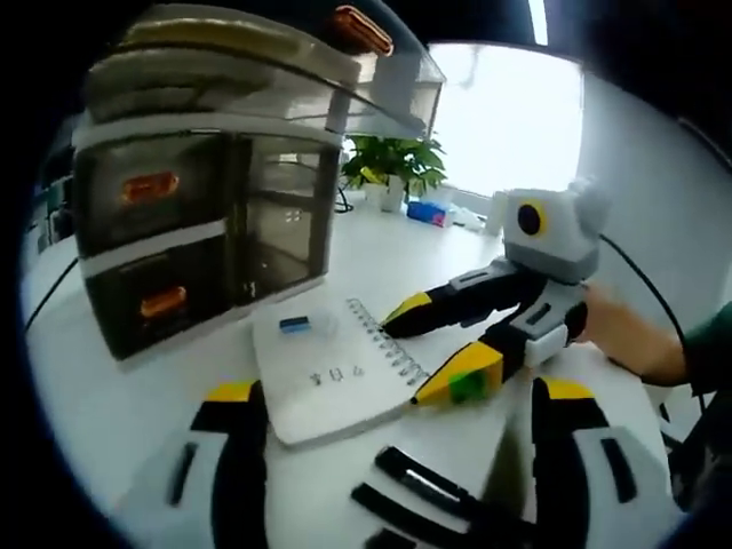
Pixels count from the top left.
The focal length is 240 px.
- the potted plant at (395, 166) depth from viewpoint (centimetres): 68.9
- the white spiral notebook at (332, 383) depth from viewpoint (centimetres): 12.1
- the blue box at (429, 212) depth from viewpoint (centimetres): 73.3
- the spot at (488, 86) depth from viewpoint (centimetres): 157.7
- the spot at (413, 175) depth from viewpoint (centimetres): 71.5
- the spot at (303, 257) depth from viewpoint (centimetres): 21.3
